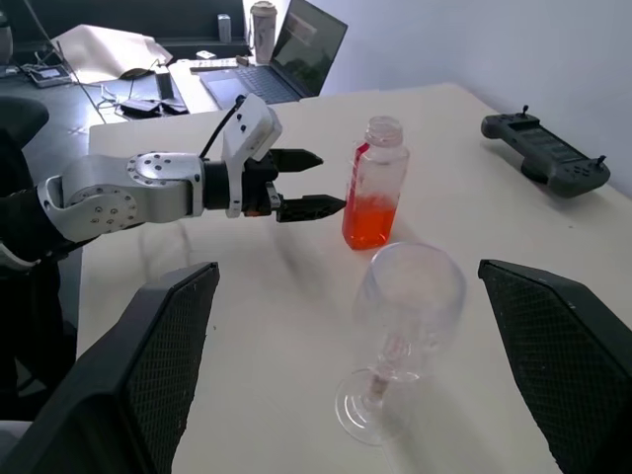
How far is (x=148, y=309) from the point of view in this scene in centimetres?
7.0

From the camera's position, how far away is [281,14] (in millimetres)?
1349

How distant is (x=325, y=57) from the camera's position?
108.6 cm

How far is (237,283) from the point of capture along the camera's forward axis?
435 millimetres

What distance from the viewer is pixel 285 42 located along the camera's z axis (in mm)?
1265

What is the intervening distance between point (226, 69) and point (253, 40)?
163 mm

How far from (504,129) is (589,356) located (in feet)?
2.239

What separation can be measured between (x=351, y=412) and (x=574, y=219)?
45.5cm

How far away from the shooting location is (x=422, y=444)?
12.65 inches

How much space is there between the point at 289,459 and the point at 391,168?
0.968ft

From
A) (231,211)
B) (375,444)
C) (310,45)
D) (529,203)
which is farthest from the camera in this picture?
(310,45)

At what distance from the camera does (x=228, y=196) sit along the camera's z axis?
390 millimetres

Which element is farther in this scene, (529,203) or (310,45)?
(310,45)

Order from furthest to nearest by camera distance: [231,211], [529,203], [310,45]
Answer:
[310,45], [529,203], [231,211]

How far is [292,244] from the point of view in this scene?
49.0 centimetres

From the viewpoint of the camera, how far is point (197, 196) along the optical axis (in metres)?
0.379

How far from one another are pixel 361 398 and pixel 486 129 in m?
0.538

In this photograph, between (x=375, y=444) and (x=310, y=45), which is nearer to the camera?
(x=375, y=444)

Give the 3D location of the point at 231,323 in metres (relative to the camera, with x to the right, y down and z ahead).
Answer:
(-0.083, 0.088, 0.396)

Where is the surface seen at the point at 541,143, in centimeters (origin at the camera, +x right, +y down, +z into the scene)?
(36.9, -15.1, 62.3)

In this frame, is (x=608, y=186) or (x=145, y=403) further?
(x=608, y=186)

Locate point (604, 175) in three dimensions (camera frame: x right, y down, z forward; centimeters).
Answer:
(42.1, -9.0, 55.6)
